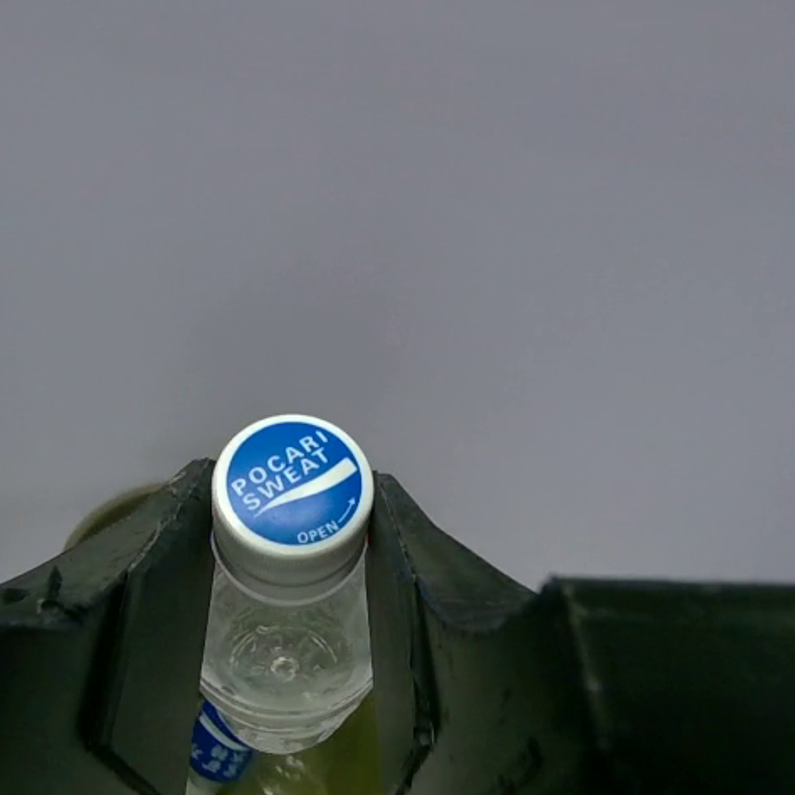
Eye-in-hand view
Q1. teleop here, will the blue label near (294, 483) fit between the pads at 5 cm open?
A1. Yes.

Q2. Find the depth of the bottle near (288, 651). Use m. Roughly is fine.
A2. Roughly 0.15 m.

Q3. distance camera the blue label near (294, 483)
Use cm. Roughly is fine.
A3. 13 cm or so.

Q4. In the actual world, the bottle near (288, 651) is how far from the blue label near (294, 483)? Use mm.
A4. Roughly 50 mm.

